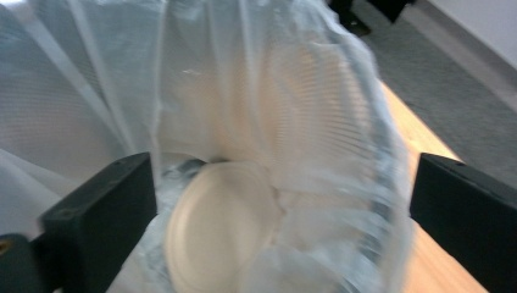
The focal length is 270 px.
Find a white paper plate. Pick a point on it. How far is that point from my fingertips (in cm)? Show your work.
Where the fingertips would meet: at (279, 161), depth ≈ 11.2 cm
White paper plate: at (224, 217), depth ≈ 34.0 cm
Forward = object depth - fingertip depth = 34.0 - 11.2 = 22.8 cm
Right of the fingertips ≈ -5.1 cm
Down from the fingertips ≈ 8.5 cm
Straight-line distance = √(forward² + right² + down²) = √(22.8² + (-5.1)² + 8.5²) = 24.9 cm
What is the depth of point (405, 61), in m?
1.388
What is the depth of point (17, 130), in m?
0.181
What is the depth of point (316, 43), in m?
0.149
